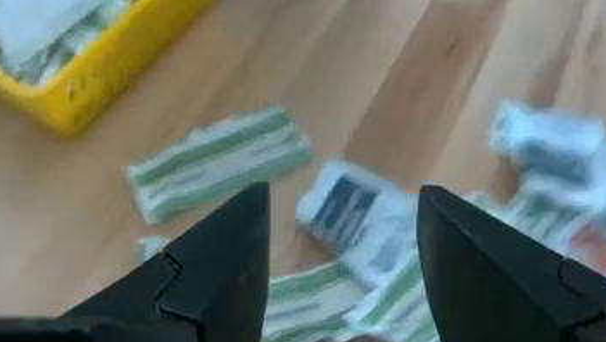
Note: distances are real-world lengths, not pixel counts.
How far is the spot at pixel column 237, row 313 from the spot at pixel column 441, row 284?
about 1.5 inches

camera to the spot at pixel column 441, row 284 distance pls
about 3.7 inches

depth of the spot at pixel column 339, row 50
about 12.2 inches

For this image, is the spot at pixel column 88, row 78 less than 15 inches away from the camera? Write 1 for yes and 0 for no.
1

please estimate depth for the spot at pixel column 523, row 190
about 10.7 inches

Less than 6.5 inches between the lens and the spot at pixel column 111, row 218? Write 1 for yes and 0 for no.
0

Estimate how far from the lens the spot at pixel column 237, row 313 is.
about 2.9 inches

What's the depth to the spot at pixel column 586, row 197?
about 10.6 inches

